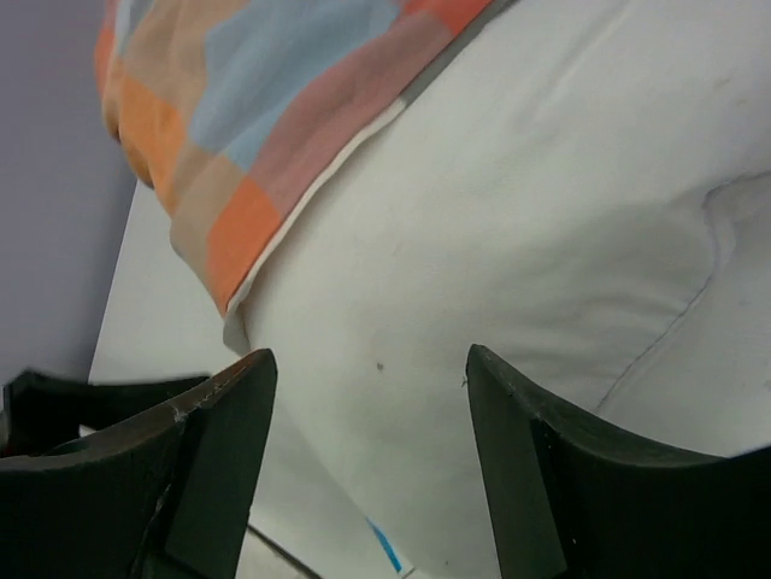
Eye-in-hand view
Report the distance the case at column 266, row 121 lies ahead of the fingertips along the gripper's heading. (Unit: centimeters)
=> 12.6 cm
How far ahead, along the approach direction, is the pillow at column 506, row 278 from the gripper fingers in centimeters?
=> 4.0 cm
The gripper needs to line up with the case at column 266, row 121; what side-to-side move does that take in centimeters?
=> 5.2 cm to the left
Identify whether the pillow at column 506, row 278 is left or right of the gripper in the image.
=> Right
